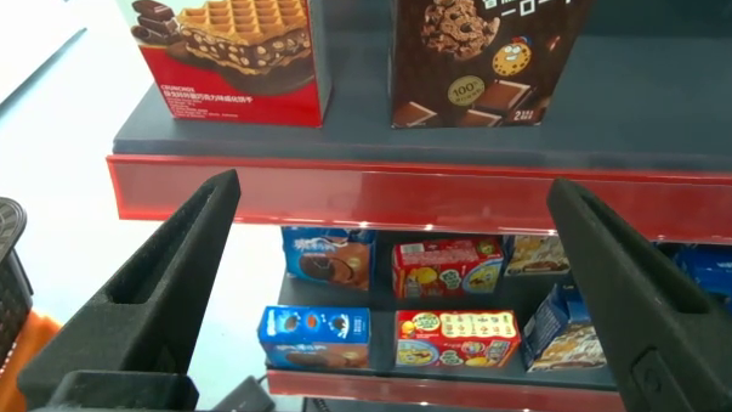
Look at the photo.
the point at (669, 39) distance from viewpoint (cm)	29.8
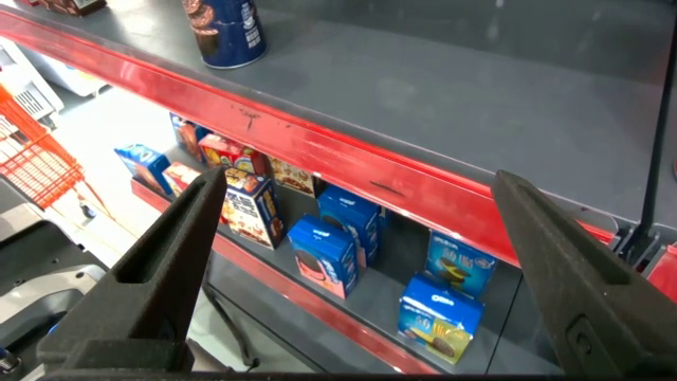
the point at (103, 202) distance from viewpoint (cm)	167.3
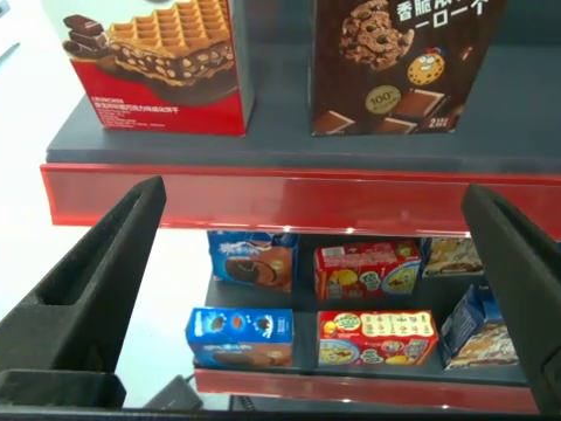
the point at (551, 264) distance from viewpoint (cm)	9.2
